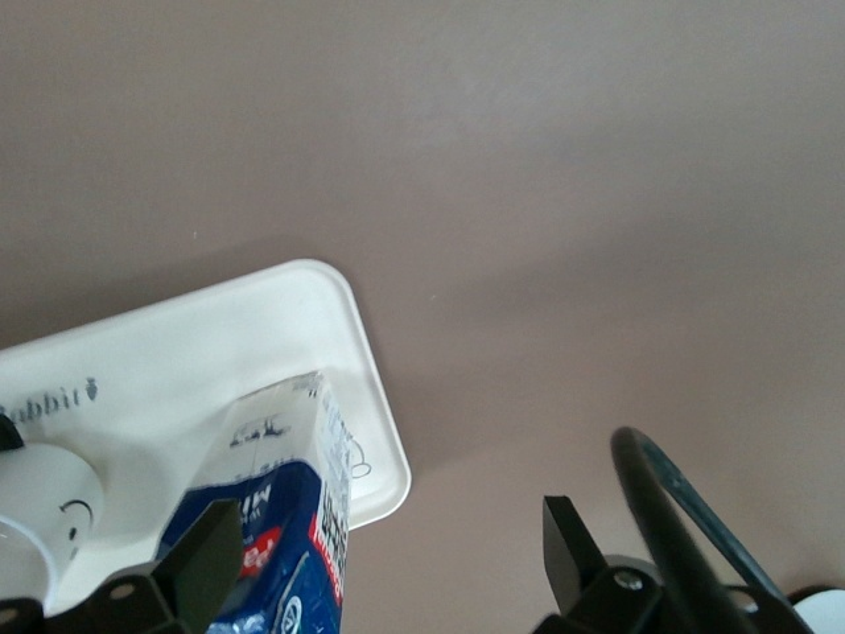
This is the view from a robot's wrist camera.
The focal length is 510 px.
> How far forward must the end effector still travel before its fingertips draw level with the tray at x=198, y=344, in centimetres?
20.4 centimetres
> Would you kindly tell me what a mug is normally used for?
It is normally used for drinking beverages.
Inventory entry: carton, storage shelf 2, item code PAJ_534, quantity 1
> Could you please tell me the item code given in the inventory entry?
The item code is PAJ_534.
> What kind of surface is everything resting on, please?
A plain, smooth brownish surface.
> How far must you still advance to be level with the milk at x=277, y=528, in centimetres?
3.1 centimetres
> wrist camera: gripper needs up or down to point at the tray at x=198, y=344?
up
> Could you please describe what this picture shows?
A white tray holding a blue and white carton and a white cup with a face drawn on it sits on a plain brownish surface, with dark gripper parts at the bottom edge.
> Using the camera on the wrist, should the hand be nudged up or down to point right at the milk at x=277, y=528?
down
